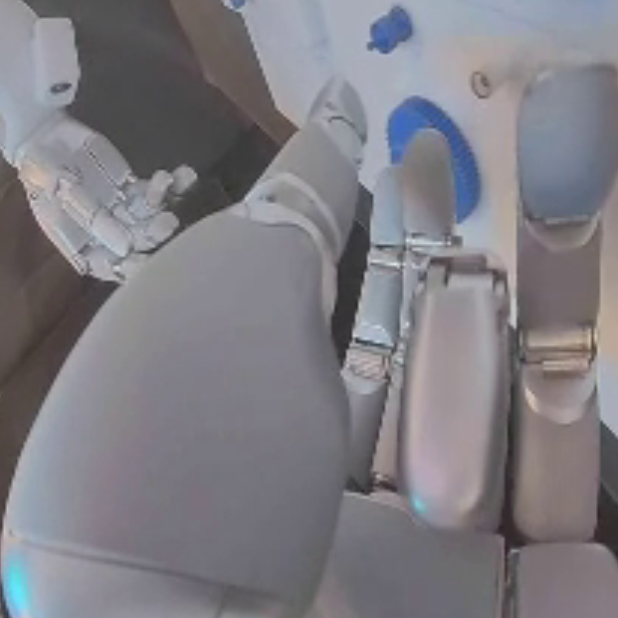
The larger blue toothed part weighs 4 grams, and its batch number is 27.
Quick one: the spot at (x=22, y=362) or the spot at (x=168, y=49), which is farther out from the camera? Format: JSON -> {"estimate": "spot at (x=22, y=362)"}
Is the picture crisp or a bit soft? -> It's a bit soft and blurry, with little fine detail.
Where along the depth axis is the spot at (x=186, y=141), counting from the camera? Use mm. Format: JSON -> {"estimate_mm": 1163}
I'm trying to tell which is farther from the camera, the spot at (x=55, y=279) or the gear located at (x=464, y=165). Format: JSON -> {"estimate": "spot at (x=55, y=279)"}
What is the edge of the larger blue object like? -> Its edge is ridged with many small, evenly spaced teeth.
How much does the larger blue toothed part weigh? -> It weighs 4 grams.
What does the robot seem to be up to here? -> It seems to be reaching over a pale surface towards some blue parts, perhaps to pick one up.
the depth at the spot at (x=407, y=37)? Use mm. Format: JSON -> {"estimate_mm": 162}
